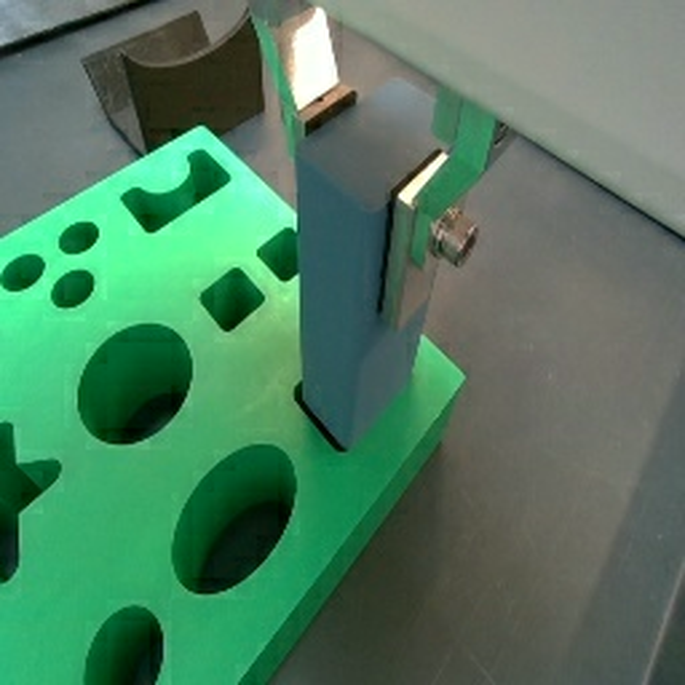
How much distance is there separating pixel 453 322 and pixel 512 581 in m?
0.13

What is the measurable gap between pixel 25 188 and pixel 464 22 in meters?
0.39

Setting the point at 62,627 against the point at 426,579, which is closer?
the point at 62,627

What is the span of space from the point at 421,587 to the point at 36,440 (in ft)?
0.62

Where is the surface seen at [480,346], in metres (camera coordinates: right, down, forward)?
(0.100, 0.001, 0.286)

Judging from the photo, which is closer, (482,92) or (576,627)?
(482,92)

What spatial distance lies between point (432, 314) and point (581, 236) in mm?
152

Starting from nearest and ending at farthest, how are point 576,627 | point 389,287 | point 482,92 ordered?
point 482,92 < point 389,287 < point 576,627

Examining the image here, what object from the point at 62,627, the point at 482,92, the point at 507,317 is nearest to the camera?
the point at 482,92

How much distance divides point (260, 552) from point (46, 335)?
0.452ft

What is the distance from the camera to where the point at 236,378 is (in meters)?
0.21

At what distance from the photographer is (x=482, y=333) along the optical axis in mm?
292

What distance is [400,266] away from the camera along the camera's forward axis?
124 mm

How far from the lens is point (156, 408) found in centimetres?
25.0

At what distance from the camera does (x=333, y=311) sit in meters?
0.15

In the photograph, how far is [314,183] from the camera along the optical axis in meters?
0.12

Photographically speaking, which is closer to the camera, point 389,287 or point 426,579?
point 389,287

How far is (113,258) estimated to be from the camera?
0.787 ft

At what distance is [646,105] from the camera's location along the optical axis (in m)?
0.06

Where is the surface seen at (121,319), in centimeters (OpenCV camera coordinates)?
(-11.2, -1.0, 22.0)

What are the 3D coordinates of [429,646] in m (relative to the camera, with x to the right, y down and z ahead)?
(0.046, 0.109, 0.201)

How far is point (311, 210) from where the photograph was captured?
5.17 inches

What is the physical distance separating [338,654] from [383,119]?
17.7 cm
